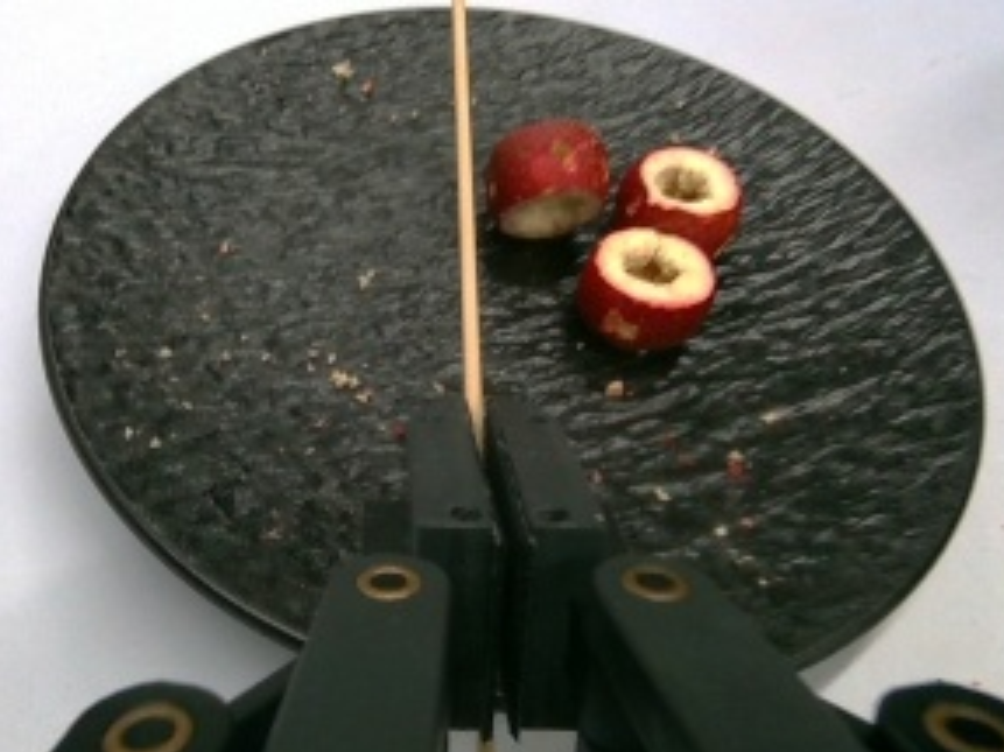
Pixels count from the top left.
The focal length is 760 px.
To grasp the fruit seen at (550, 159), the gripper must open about 1.1 inches.
